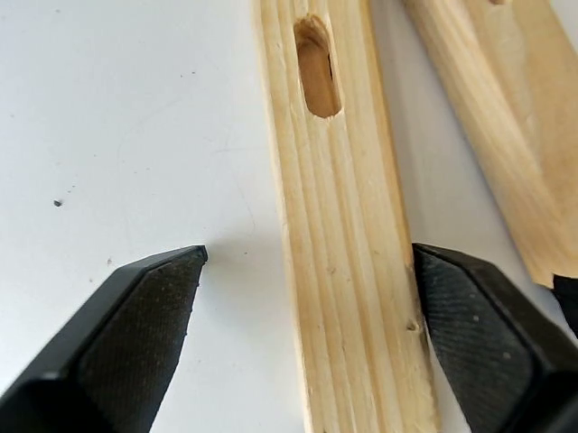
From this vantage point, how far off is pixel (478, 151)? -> 0.107 m.
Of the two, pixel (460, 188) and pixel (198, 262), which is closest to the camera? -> Pixel (198, 262).
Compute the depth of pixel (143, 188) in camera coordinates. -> 0.103 m.
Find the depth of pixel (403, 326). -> 0.089 m.
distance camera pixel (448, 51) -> 0.105 m.
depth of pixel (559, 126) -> 0.095 m.
